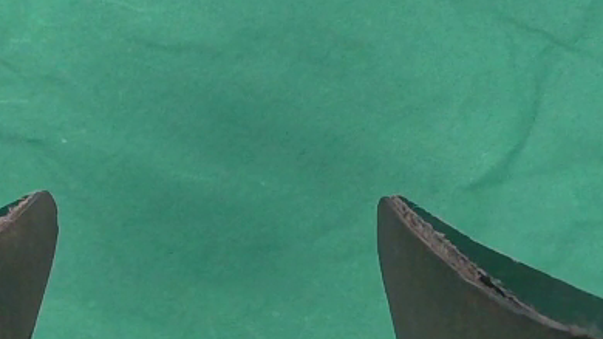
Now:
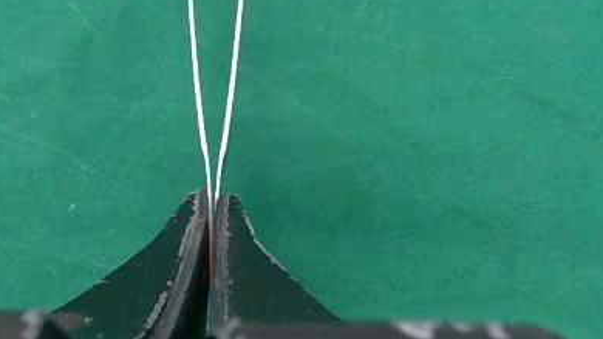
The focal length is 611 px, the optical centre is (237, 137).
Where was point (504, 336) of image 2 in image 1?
on the gripper
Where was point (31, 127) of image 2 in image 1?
out of view
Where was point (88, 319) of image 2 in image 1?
on the gripper
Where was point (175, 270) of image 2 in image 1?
on the gripper
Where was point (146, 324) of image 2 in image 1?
on the gripper
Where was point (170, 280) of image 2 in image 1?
on the gripper
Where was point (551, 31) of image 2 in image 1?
out of view
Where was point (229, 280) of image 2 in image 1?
on the gripper
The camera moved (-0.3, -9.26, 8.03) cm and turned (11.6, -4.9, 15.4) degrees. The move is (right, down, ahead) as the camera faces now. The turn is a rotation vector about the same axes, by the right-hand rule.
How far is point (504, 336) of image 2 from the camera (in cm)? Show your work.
Same point in image 1: it moves with the camera, so can't triangulate
Estimated depth: about 3.3 cm
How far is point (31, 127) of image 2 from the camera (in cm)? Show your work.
Same point in image 1: out of view, so can't triangulate
Estimated depth: about 20.6 cm
